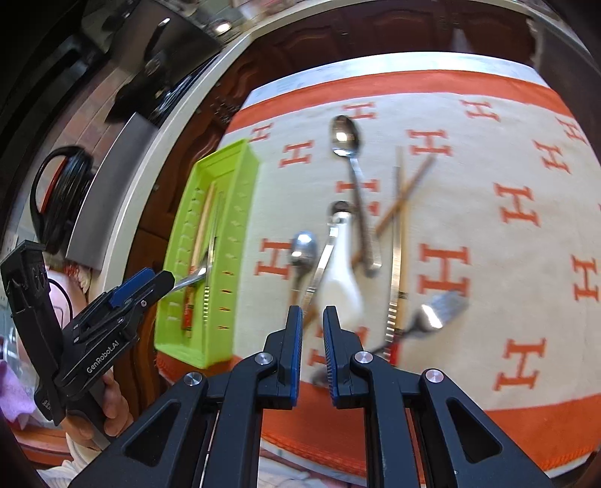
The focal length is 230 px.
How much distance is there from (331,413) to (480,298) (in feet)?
0.547

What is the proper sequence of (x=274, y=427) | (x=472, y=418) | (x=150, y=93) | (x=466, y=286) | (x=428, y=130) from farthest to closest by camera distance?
(x=150, y=93), (x=428, y=130), (x=274, y=427), (x=466, y=286), (x=472, y=418)

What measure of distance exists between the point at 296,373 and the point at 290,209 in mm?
218

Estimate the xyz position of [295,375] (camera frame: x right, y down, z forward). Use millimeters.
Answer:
(-5, 41, 72)

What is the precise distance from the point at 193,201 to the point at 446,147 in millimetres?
362

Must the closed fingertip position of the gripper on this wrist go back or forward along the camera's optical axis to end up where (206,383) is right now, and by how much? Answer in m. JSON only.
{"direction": "back", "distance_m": 0.066}

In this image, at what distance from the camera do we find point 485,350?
0.453 ft

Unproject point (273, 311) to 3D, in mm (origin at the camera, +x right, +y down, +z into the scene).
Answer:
(-39, 57, 236)

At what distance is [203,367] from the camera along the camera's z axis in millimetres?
197

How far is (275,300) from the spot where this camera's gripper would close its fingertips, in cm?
11.7

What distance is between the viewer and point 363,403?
0.067 metres

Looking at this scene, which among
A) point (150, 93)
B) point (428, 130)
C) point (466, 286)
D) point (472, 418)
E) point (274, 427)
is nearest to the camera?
point (472, 418)

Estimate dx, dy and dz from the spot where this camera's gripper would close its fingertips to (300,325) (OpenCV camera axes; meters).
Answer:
(-0.006, -0.005, -0.026)

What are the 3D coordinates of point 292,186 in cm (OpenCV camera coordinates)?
(-2.2, -8.9, 27.9)

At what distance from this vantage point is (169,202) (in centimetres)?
43.6

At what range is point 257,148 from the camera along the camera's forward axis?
341mm

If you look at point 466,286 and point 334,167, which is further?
point 334,167

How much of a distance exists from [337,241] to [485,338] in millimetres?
163

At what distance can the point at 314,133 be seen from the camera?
296 millimetres

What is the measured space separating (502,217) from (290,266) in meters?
0.224

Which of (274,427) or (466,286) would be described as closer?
(466,286)

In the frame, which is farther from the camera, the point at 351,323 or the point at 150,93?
the point at 150,93

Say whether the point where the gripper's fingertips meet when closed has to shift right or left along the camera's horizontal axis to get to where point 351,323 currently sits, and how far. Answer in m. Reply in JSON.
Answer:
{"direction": "right", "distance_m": 0.035}

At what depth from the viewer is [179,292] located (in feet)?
0.958

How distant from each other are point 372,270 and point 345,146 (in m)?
0.151

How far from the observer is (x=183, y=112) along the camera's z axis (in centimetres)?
40.4

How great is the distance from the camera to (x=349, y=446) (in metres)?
0.158
